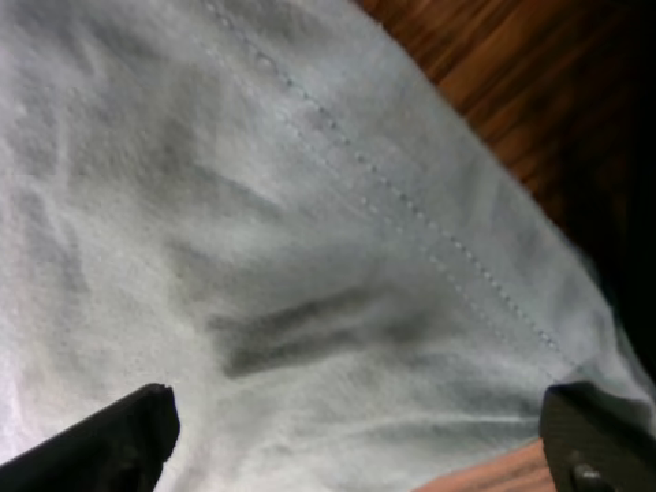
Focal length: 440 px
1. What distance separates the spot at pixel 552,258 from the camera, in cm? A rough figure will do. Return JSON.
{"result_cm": 7}
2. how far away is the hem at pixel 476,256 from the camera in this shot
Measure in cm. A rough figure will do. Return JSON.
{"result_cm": 8}
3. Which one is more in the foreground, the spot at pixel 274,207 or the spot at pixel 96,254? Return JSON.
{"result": "spot at pixel 274,207"}
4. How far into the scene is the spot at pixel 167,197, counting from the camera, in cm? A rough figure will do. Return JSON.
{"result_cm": 9}
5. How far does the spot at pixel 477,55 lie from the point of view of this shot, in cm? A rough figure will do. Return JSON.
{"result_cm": 6}
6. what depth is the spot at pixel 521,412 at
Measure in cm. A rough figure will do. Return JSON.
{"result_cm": 10}
